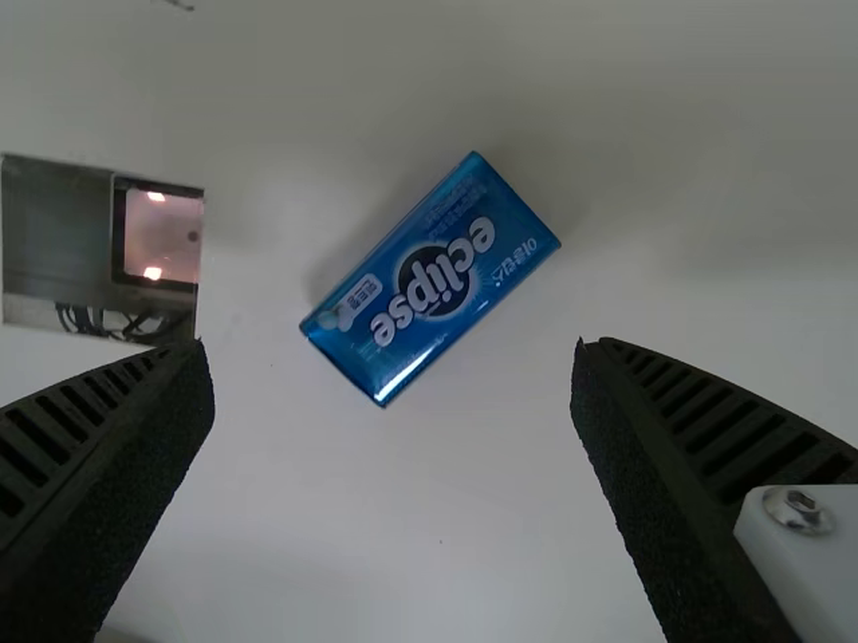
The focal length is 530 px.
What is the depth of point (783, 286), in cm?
17.7
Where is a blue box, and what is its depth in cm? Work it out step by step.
Pixel: (469, 244)
Opposite edges: (338, 367), (518, 197)
Size in pixels = sqrt((518 - 338)^2 + (367 - 197)^2) = 248 px
True size ≈ 7.6 cm
Depth = focal length * true size / size in pixels = 530 * 7.6 / 248 = 16.2 cm
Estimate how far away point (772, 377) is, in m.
0.185
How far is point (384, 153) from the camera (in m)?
0.173
